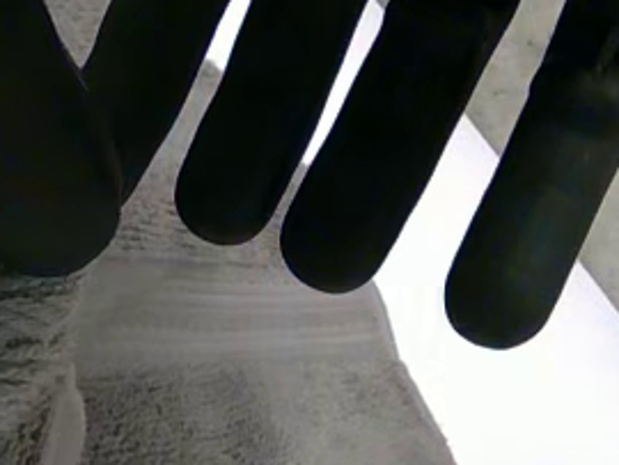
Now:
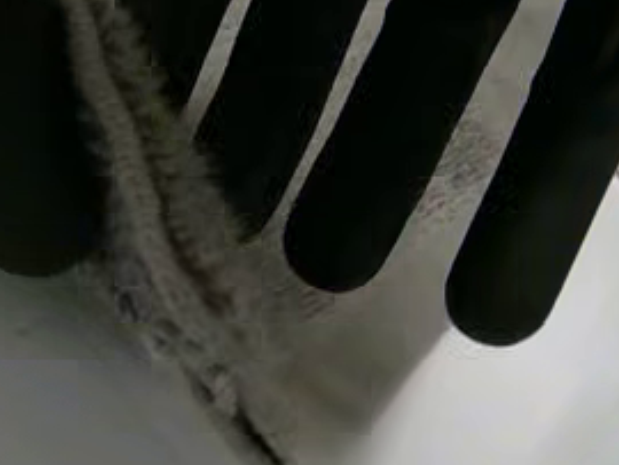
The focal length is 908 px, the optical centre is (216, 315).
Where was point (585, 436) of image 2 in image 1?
out of view
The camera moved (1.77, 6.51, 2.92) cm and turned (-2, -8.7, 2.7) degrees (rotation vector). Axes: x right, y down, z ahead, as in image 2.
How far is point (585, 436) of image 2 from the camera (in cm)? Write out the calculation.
Match in image 1: out of view, so can't triangulate
Depth by eye ≈ 21.6 cm
